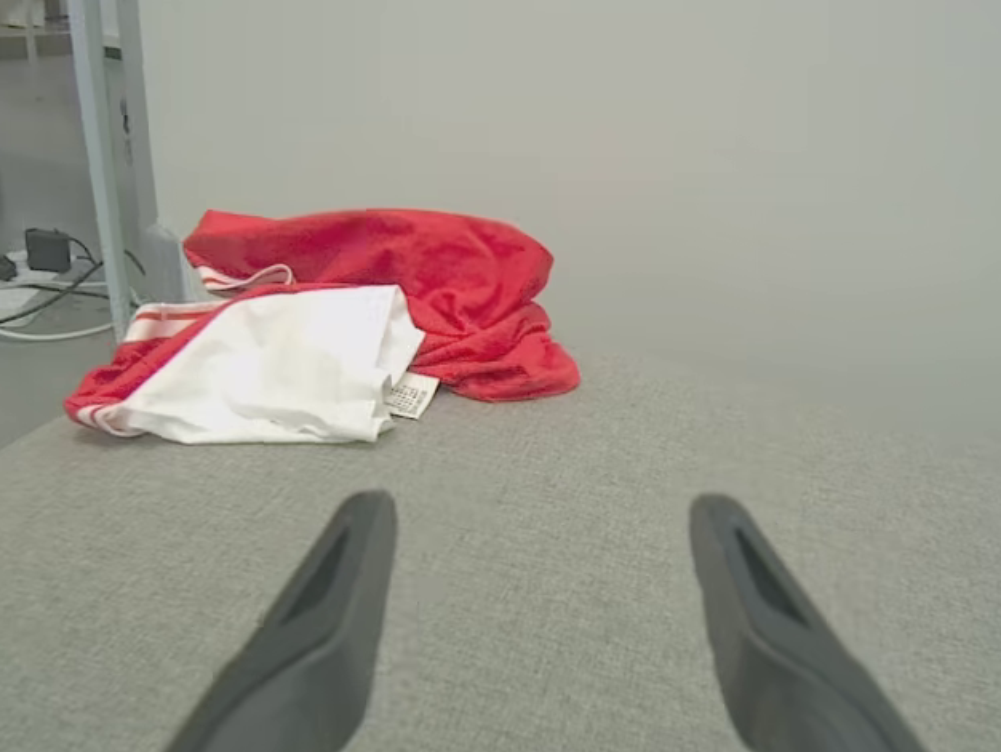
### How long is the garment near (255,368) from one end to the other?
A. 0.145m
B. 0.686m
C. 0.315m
A

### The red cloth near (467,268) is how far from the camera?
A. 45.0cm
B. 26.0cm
A

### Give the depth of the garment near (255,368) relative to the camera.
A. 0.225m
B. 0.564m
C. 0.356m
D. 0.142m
C

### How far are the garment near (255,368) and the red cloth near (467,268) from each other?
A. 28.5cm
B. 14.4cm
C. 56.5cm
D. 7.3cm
B

